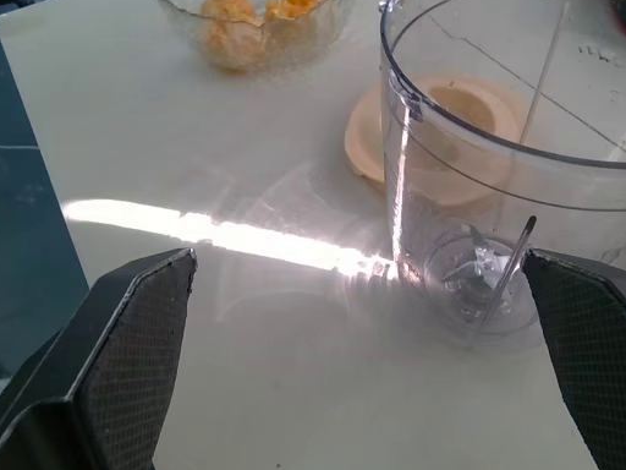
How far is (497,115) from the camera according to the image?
0.826ft

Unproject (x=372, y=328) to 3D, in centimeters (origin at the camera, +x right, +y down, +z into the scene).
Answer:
(3.6, 5.7, 29.6)

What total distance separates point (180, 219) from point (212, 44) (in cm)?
16.7

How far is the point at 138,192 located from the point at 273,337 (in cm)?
16.8

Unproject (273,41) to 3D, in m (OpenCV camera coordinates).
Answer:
(-0.034, -0.166, 0.409)

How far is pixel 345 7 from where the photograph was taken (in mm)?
407

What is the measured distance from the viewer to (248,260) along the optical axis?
0.333 meters

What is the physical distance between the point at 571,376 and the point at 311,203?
0.282 metres

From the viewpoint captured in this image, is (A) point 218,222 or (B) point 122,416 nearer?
(B) point 122,416

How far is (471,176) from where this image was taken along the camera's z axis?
143 millimetres

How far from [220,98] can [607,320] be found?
0.404 meters

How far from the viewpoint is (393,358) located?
0.283m

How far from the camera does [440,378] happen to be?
0.894 ft

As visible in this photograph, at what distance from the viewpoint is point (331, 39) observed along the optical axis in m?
0.430

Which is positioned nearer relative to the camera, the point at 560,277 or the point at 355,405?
the point at 560,277

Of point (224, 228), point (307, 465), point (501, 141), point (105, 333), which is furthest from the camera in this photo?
point (224, 228)

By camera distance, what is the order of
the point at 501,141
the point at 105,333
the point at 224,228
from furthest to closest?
1. the point at 224,228
2. the point at 501,141
3. the point at 105,333

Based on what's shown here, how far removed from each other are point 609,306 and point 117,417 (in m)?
0.071

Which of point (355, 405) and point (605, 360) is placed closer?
point (605, 360)

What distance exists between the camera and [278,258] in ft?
1.086

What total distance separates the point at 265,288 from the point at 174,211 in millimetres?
101

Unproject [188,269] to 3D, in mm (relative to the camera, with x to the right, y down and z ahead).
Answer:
(-25, 7, 96)

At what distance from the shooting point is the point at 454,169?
0.147 m
